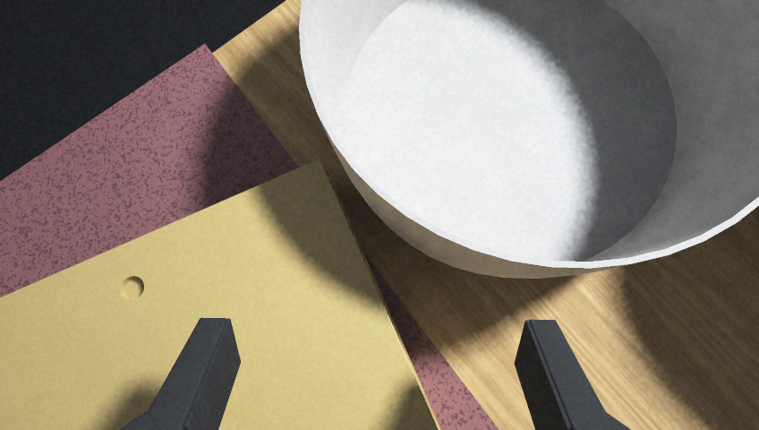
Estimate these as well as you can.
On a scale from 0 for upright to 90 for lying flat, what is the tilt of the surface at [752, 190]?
0 degrees.

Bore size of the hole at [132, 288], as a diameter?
12 mm.

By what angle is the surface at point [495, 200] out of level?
0 degrees.

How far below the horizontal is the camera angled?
76 degrees.

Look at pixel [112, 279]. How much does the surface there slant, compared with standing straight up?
90 degrees.

